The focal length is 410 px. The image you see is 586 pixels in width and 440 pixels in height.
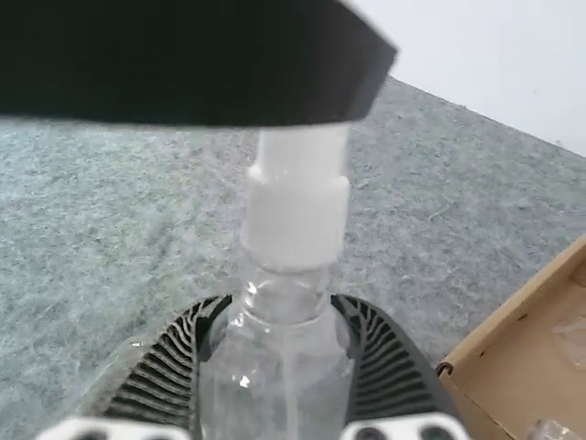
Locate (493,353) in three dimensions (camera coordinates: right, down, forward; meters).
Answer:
(0.117, 0.080, 0.252)

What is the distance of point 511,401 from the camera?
9.19 inches

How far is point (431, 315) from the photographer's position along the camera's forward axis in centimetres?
24.7

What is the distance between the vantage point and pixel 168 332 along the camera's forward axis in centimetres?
9.8

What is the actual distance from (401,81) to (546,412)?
1.130ft

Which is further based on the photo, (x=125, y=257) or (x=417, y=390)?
(x=125, y=257)

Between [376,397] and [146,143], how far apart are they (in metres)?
0.297

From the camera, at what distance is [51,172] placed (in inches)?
11.68

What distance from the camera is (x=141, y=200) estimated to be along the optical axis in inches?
11.26

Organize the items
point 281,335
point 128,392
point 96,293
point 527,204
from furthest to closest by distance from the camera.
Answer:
1. point 527,204
2. point 96,293
3. point 281,335
4. point 128,392

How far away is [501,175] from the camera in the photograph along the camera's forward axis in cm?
35.1

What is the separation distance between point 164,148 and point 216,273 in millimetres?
130

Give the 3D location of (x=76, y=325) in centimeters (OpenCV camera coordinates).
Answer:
(-12.0, 5.6, 22.2)

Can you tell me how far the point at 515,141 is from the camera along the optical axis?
393 mm

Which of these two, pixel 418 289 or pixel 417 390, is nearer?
pixel 417 390

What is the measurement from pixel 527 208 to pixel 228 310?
298mm

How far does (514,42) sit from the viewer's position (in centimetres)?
37.9
